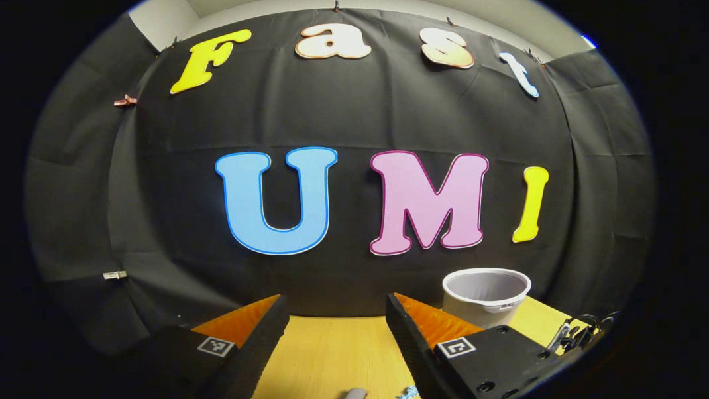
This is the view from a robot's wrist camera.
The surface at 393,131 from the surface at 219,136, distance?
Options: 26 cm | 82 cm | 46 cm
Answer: 46 cm
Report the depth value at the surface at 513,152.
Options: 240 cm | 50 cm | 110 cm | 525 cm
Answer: 50 cm
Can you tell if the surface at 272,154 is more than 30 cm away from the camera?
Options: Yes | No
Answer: Yes
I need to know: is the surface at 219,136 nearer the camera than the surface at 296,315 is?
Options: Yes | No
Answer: Yes
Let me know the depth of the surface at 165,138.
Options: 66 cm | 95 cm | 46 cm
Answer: 46 cm
